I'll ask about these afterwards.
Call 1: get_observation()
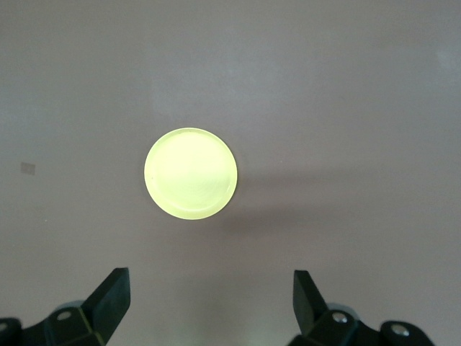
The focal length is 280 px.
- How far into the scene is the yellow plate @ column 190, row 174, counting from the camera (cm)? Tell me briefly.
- The yellow plate @ column 190, row 174 sits 56.6cm from the camera.
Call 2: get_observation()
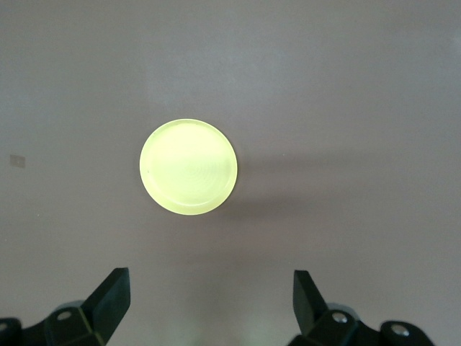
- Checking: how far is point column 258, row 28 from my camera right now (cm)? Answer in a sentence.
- The distance between the camera and point column 258, row 28 comes out to 48.9cm.
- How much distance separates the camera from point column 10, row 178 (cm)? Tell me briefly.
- The depth of point column 10, row 178 is 56.3cm.
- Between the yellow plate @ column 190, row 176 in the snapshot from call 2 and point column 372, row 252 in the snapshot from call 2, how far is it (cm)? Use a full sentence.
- The straight-line distance between point column 372, row 252 in the snapshot from call 2 and the yellow plate @ column 190, row 176 in the snapshot from call 2 is 40.1cm.
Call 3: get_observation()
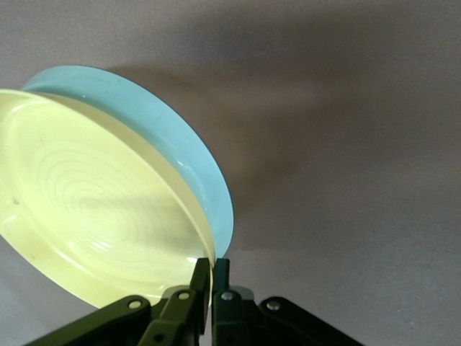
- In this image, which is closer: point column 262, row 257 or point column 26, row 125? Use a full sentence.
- For point column 262, row 257 versus point column 26, row 125, closer to the camera is point column 26, row 125.
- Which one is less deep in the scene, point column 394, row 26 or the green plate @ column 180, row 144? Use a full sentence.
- Between point column 394, row 26 and the green plate @ column 180, row 144, the one that comes first in depth is point column 394, row 26.
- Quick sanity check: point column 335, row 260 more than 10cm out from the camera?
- yes
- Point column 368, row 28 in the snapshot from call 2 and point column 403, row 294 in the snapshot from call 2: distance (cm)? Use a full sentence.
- The distance separating point column 368, row 28 in the snapshot from call 2 and point column 403, row 294 in the snapshot from call 2 is roughly 52.9cm.
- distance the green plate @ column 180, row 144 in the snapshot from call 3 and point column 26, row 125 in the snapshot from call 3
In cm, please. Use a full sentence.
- The segment joining the green plate @ column 180, row 144 in the snapshot from call 3 and point column 26, row 125 in the snapshot from call 3 has a length of 8.4cm.
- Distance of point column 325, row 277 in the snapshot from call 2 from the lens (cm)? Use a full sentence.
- Point column 325, row 277 in the snapshot from call 2 is at a depth of 58.0cm.
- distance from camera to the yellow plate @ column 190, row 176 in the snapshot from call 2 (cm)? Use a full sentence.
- The distance from the camera to the yellow plate @ column 190, row 176 in the snapshot from call 2 is 54.3cm.
